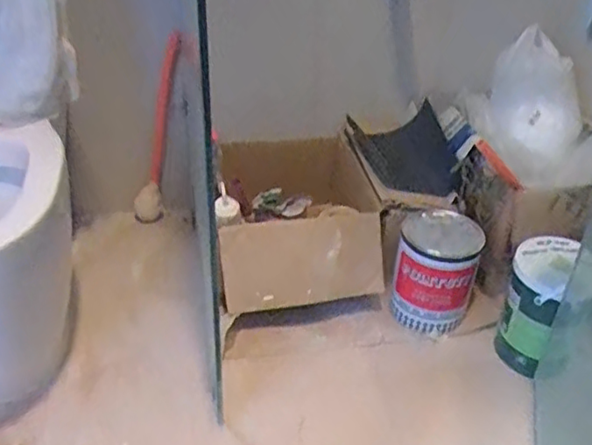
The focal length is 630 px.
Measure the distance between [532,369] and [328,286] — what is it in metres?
0.42

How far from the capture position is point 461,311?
1.31m

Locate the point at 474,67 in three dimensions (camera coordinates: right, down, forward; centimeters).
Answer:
(40.6, -35.4, 144.2)

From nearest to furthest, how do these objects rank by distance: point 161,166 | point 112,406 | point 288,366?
point 112,406
point 288,366
point 161,166

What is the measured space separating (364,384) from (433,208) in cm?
39.4

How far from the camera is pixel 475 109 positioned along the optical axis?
4.740 ft

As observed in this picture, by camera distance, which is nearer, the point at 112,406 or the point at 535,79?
the point at 112,406

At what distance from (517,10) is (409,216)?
1.655 feet

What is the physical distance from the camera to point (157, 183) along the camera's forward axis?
1.58 m

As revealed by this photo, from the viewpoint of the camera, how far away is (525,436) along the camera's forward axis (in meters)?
1.12

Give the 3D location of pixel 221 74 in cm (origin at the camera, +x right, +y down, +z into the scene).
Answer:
(-15.1, -29.9, 128.0)

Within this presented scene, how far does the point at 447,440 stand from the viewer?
44.38 inches

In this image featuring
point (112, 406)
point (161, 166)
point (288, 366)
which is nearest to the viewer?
point (112, 406)

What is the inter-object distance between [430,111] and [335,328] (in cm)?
58.6

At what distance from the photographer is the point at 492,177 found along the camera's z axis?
52.30 inches

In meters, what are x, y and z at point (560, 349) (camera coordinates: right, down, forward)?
(0.492, 0.237, 1.179)

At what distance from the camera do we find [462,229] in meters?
1.30

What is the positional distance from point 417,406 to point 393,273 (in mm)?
262

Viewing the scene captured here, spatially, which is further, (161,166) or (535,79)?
(161,166)

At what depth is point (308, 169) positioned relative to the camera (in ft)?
5.26

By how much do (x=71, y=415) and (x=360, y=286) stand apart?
609 millimetres

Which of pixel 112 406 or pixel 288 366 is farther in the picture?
pixel 288 366

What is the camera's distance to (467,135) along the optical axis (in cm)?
136.7
